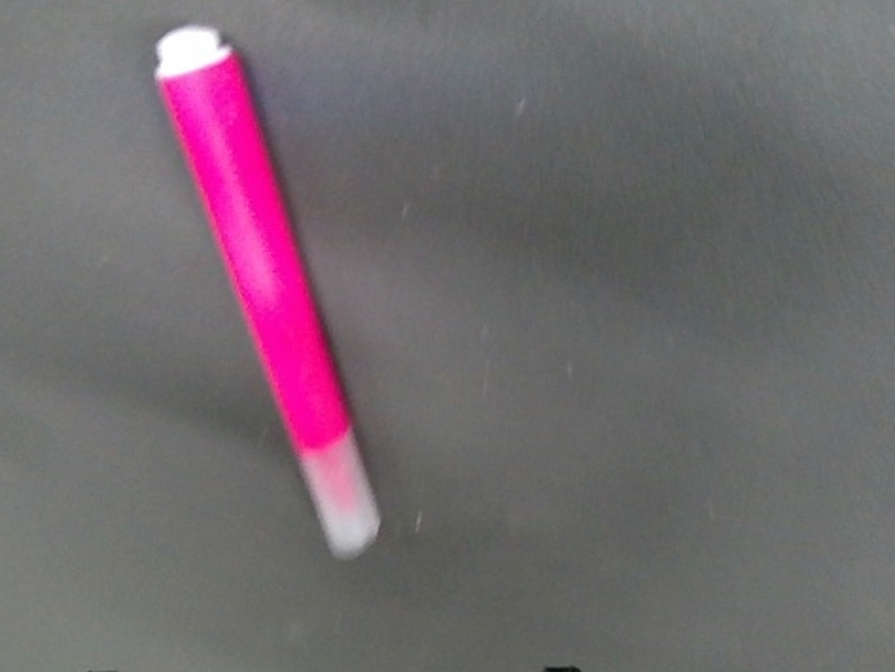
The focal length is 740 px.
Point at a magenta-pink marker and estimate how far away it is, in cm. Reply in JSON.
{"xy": [267, 292], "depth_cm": 16.6}
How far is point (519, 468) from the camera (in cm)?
19.5
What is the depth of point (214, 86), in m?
0.14
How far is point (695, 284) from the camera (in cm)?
15.9
